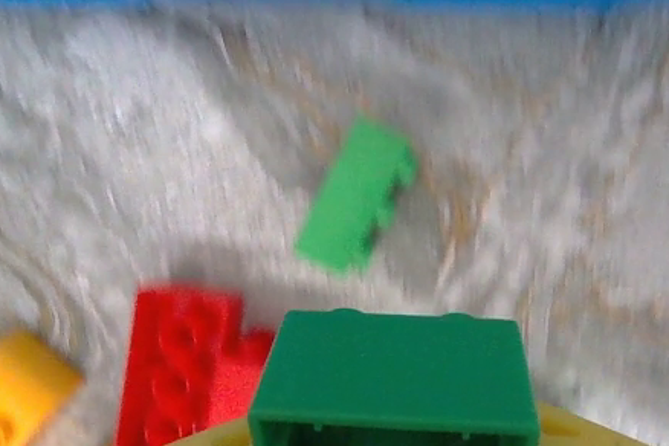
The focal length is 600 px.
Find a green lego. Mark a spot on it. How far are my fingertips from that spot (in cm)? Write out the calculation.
Where the fingertips would meet: pixel (390, 437), depth: about 9.3 cm
Green lego: pixel (393, 423), depth: about 6.3 cm
Forward = object depth - fingertip depth = 6.3 - 9.3 = -3.0 cm
Right of the fingertips: about 0.0 cm
Down from the fingertips: about -1.3 cm
Total distance = sqrt(forward^2 + right^2 + down^2) = sqrt((-3.0)^2 + 0.0^2 + (-1.3)^2) = 3.3 cm
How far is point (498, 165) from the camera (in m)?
0.217
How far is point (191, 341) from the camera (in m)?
0.201
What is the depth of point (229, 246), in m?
0.219
